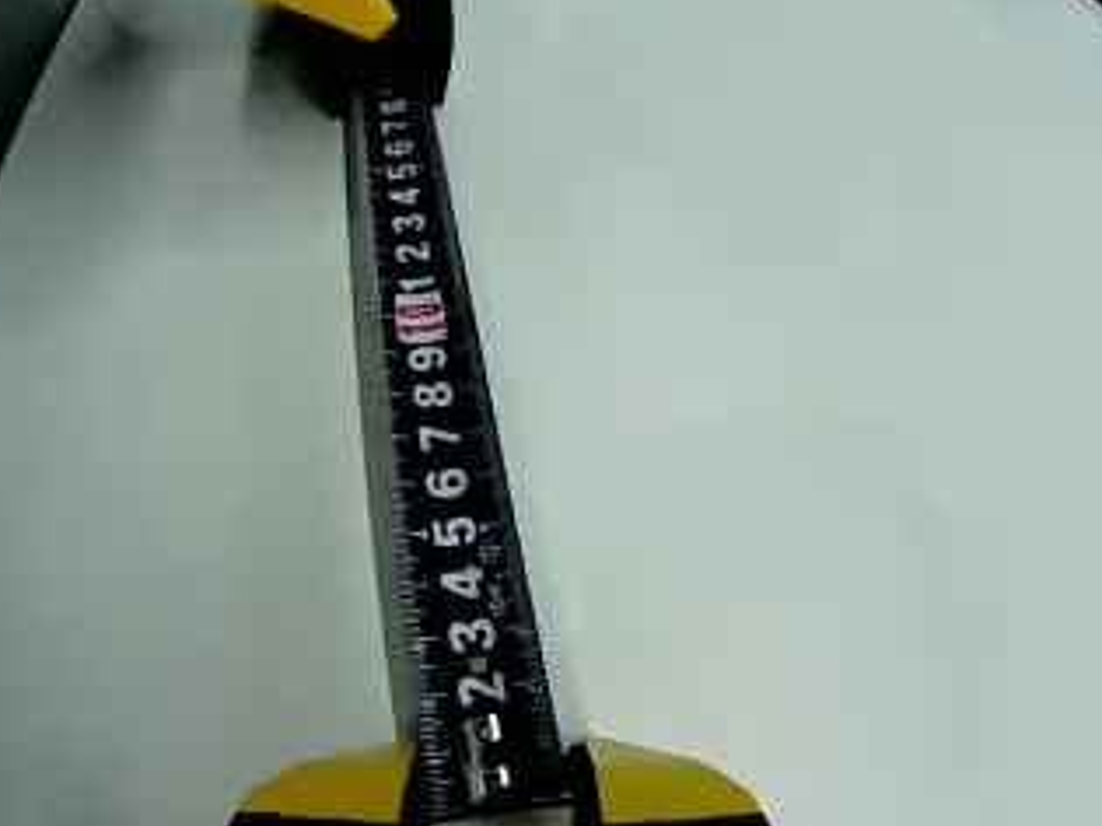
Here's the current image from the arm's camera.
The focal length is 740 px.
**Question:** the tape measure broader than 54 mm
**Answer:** no

